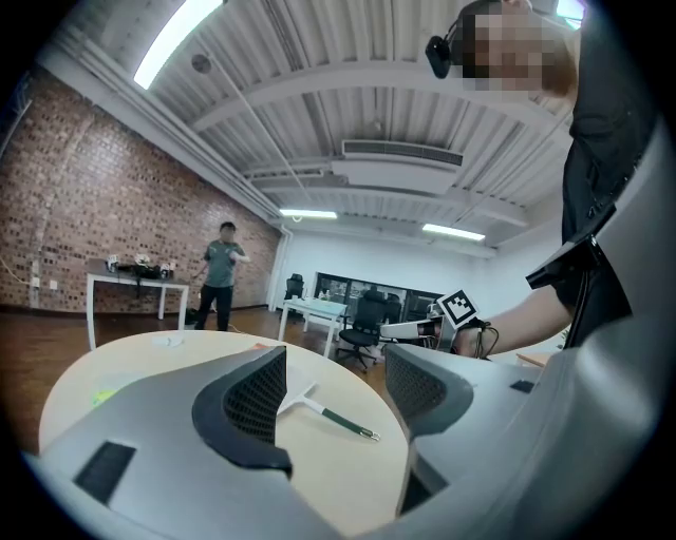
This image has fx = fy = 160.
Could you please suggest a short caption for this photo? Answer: Gripper's view over a tabletop in an open workspace
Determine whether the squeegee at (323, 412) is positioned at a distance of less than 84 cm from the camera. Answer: Yes.
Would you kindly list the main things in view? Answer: Gripper jaws, round table, green-and-white tool, two people, desks, office chairs, ceiling lights
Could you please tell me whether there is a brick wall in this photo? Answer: Yes, there is a brick wall on the left side.
